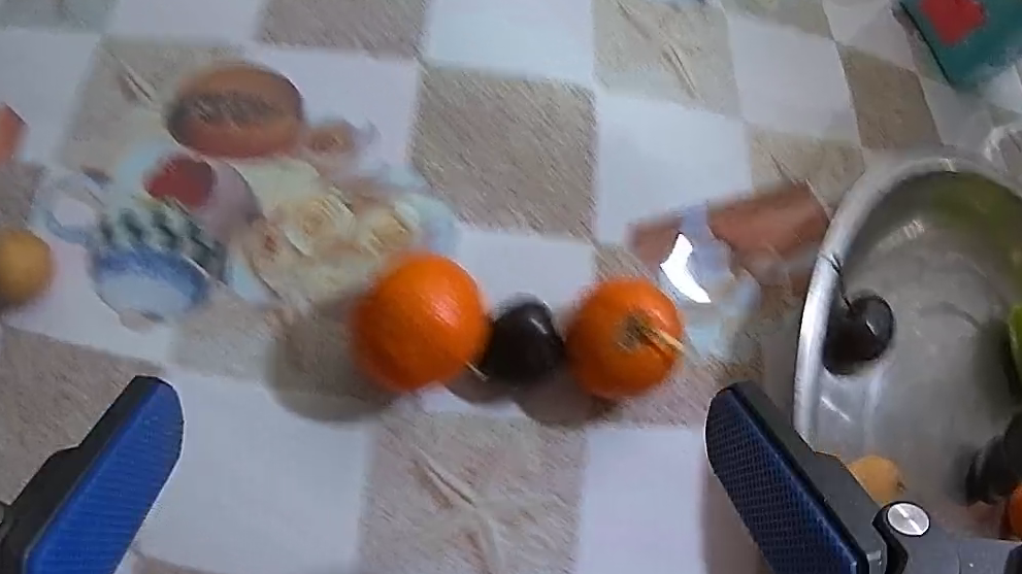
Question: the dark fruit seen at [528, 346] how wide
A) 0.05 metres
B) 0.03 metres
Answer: B)

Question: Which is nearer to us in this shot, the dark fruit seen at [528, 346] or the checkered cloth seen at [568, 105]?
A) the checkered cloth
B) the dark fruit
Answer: B)

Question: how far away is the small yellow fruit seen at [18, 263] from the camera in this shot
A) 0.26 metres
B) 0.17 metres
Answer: B)

